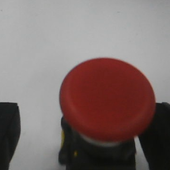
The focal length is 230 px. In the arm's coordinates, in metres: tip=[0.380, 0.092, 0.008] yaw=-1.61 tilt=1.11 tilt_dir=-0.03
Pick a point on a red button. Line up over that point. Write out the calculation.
Red button: pixel (107, 99)
Spot straight below the gripper: (81, 114)
Gap right in the image ≈ 0.009 m
Gap up in the image ≈ -0.016 m (as if seen from straight overhead; perspective puts the point's pixel above the landing spot)
Image right, in the arm's axes = (cos(yaw), sin(yaw)) = (cos(-1.61), sin(-1.61)) = (-0.039, -0.999)
Image up, in the arm's axes = (-sin(yaw), cos(yaw)) = (0.999, -0.039)
Move = gap right × image right + gap up × image up = 0.009 × (-0.039, -0.999) + (-0.016) × (0.999, -0.039) = (-0.016, -0.008) m
New position = tip + move = (0.380, 0.092) + (-0.016, -0.008) = (0.364, 0.084) m
Distance to move = √((-0.016)² + (-0.008)²) = 0.018 m
Lined up before the move (within 0.02 m)? 0.018 < 0.02, so yes
